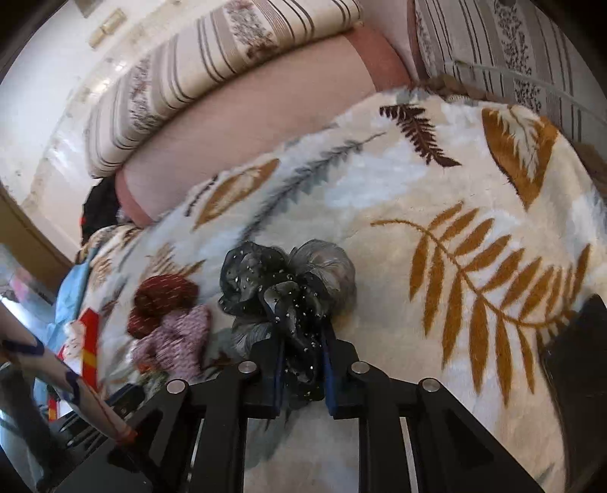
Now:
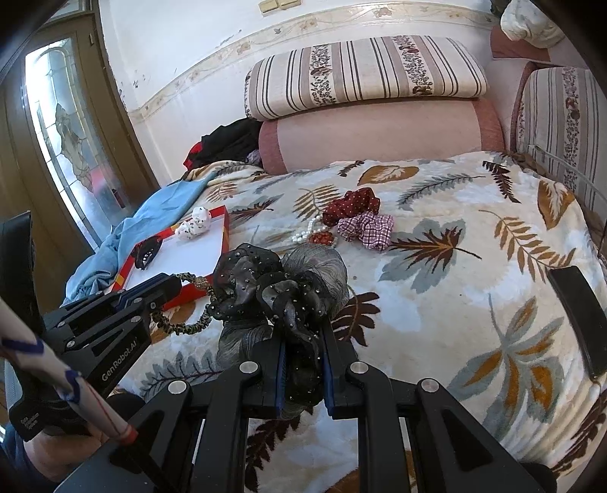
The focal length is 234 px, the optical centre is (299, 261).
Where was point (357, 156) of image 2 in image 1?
[214, 169]
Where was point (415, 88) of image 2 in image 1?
[249, 51]
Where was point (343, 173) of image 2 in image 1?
[190, 210]
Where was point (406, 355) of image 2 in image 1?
out of view
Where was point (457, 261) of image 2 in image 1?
hidden
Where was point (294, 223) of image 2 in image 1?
hidden
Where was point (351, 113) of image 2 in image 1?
[190, 120]
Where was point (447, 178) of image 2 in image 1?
[318, 162]
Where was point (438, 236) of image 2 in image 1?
hidden
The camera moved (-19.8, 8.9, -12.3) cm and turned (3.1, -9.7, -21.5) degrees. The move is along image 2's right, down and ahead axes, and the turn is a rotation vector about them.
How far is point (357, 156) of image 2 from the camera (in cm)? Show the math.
Match in image 1: (214, 169)
Lens distortion: too large to triangulate
Depth by eye ≈ 61.2 cm
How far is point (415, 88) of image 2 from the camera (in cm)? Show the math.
Match in image 1: (249, 51)
Lens distortion: too large to triangulate
Depth by eye ≈ 42.0 cm
